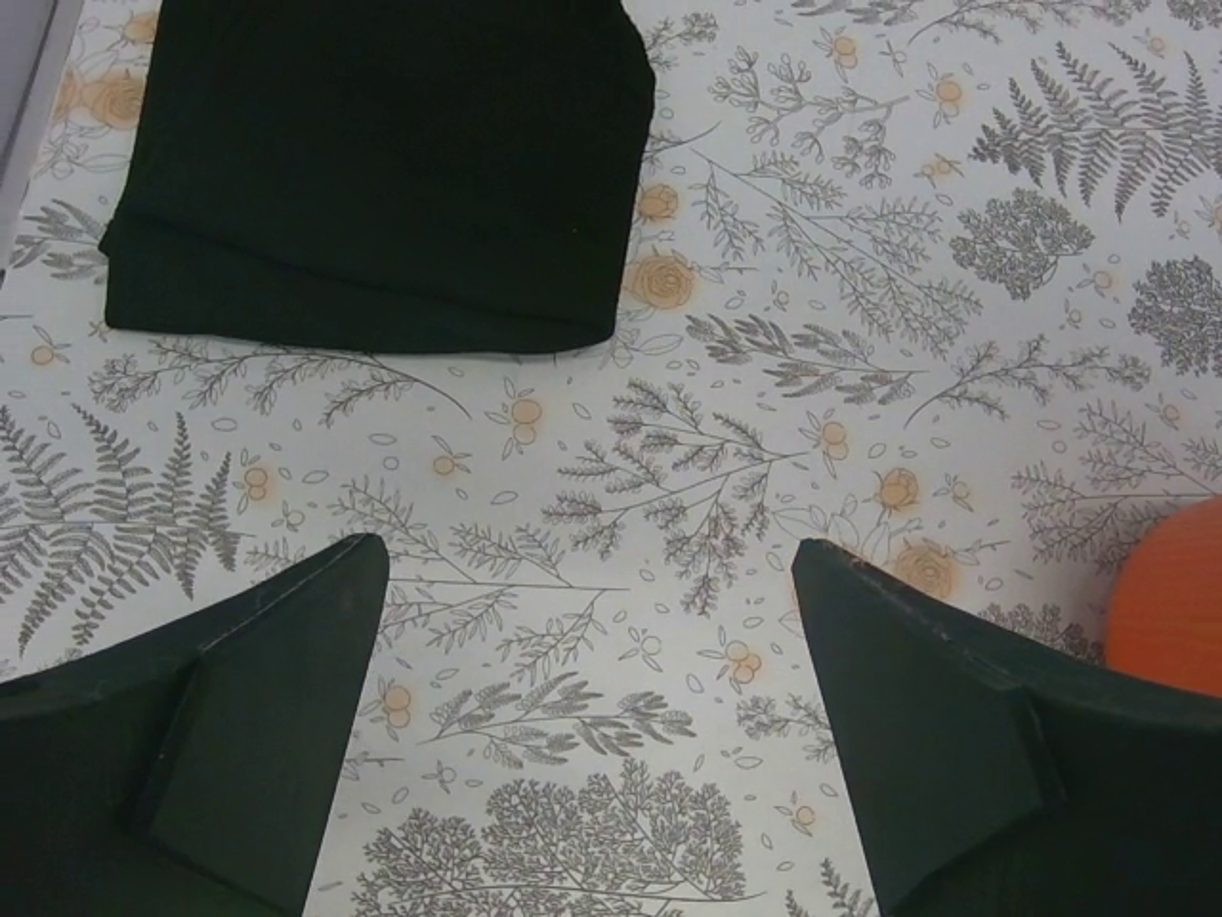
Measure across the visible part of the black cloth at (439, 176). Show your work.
Physical size ~ 22.0 cm
Opposite edges: (128, 176), (636, 176)
Apparent size = 636 - 128 = 508 px
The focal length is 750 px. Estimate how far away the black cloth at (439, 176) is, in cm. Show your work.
Depth = focal length * physical size / apparent size = 750 * 22.0 / 508 = 32.5 cm
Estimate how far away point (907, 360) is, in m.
0.349
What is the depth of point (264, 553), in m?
0.310
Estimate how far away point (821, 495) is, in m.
0.334
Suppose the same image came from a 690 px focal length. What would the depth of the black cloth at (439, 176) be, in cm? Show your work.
Depth = focal length * physical size / apparent size = 690 * 22.0 / 508 = 29.9 cm
